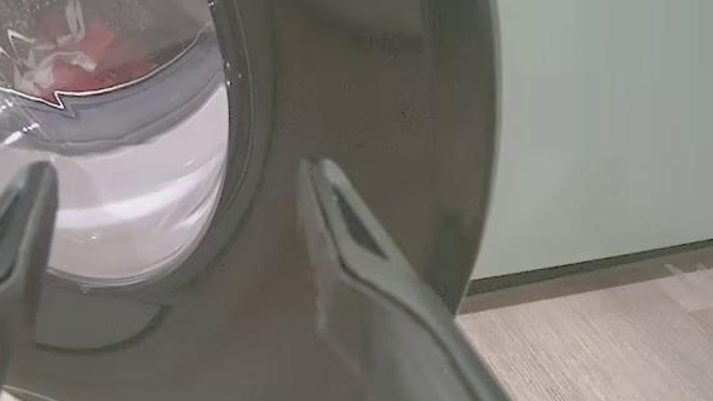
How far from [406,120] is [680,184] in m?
0.712

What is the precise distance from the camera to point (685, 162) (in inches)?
30.54

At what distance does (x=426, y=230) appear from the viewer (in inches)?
7.48

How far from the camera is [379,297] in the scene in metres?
0.084

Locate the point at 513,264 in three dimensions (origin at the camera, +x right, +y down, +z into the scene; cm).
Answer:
(17.0, 6.8, 78.3)

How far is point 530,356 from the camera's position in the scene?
81.4 centimetres

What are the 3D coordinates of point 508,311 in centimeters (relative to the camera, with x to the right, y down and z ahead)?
(18.0, 13.3, 86.7)

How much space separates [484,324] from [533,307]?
0.241 ft

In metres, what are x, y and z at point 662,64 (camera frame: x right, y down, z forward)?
(0.286, -0.133, 0.662)

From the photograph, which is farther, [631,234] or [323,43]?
[631,234]

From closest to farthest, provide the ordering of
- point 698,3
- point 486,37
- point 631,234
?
point 486,37 < point 698,3 < point 631,234

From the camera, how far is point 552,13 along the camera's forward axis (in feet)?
1.875

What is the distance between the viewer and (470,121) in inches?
6.67

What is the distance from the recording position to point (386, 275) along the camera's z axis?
87 millimetres

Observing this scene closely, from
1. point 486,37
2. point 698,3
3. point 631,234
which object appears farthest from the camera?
point 631,234

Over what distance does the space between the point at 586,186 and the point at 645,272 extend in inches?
11.21

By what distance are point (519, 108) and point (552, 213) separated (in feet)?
0.523

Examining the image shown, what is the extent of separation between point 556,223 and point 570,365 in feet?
0.557

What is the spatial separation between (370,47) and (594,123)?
1.846 feet

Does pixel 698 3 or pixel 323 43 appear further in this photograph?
pixel 698 3

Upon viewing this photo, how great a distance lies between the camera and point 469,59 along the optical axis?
0.527ft

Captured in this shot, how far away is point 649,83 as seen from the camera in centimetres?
67.4
